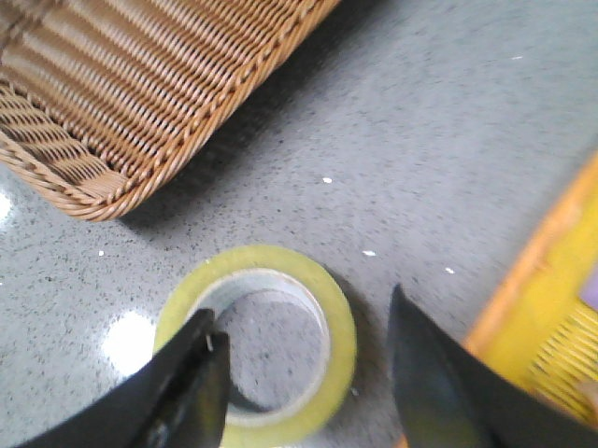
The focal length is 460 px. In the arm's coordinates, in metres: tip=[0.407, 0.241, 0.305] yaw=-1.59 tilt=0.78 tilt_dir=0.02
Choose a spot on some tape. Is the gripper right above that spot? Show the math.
Tape: pixel (257, 341)
Going straight down, the gripper lands at: (318, 380)
Gap right in the image ≈ -0.040 m
Gap up in the image ≈ 0.027 m
Image right, in the arm's axes = (cos(yaw), sin(yaw)) = (cos(-1.59), sin(-1.59)) = (-0.019, -1.000)
Image up, in the arm's axes = (-sin(yaw), cos(yaw)) = (1.000, -0.019)
Move = gap right × image right + gap up × image up = -0.040 × (-0.019, -1.000) + 0.027 × (1.000, -0.019) = (0.028, 0.039) m
New position = tip + move = (0.407, 0.241) + (0.028, 0.039) = (0.435, 0.280) m
Distance to move = √(0.028² + 0.039²) = 0.048 m
Lined up (within 0.02 m)? 0.048 ≥ 0.02, so no
